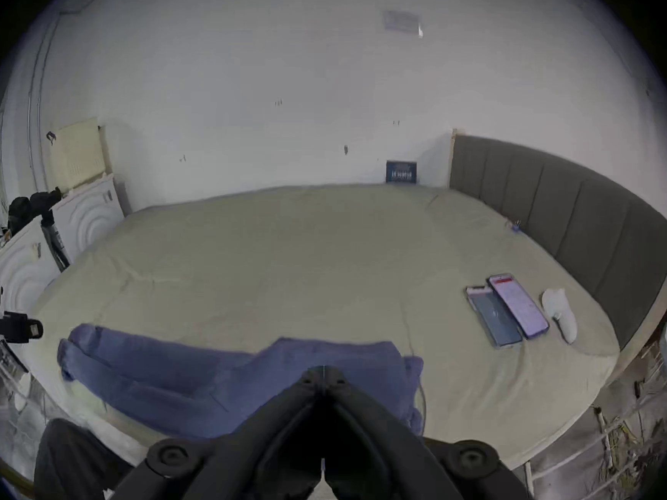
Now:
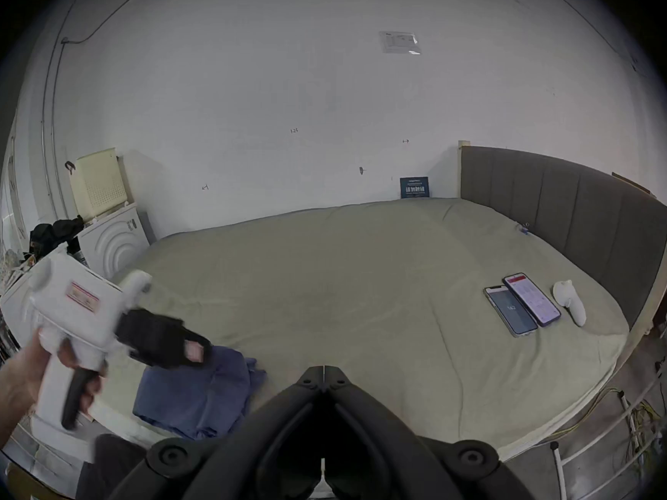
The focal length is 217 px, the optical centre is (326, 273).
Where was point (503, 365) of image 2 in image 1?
[479, 382]
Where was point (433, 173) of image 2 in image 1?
[422, 159]
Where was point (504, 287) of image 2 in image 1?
[488, 288]
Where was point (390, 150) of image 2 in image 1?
[379, 132]
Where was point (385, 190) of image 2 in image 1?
[369, 172]
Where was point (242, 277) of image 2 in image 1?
[201, 255]
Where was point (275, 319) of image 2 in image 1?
[224, 305]
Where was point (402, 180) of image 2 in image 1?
[388, 164]
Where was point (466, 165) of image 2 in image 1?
[458, 154]
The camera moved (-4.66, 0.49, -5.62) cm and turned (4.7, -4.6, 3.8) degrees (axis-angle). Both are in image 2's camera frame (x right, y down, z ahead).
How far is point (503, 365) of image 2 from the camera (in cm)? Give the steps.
Match in image 1: (479, 382)
Lens distortion: too large to triangulate
Depth ≈ 25.3 cm
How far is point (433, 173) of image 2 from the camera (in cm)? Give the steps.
Match in image 1: (422, 159)
Lens distortion: too large to triangulate
Depth ≈ 109.9 cm
